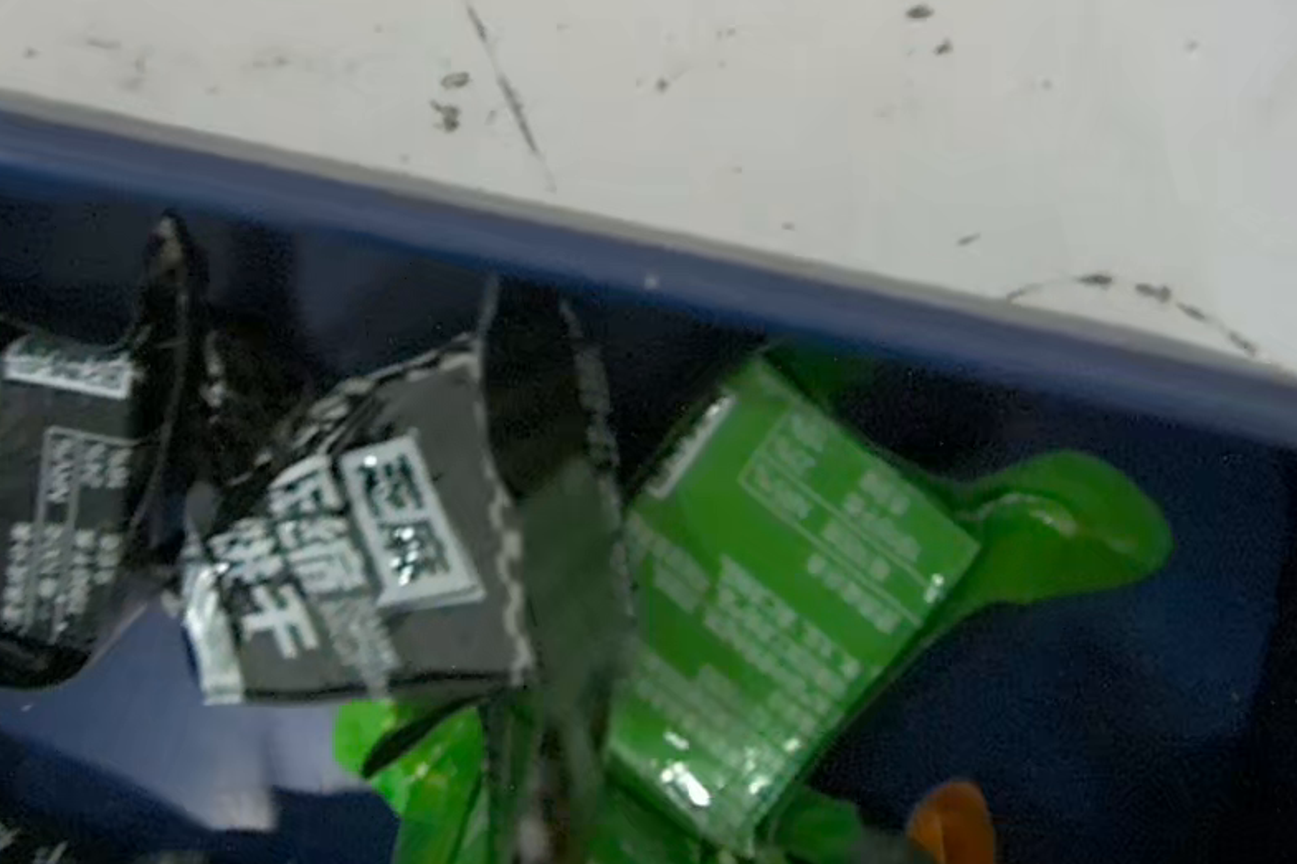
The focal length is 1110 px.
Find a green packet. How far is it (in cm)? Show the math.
Location: (812, 560)
Edge pixels: (715, 395), (903, 665)
Size in the image = sqrt((903 - 715)^2 + (665 - 395)^2) = 329 px
True size: about 3.3 cm
Distance = focal length * true size / size in the image = 1110 * 3.3 / 329 = 11.1 cm
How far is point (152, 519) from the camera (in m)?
0.123
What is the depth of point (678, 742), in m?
0.119
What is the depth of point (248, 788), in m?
0.143
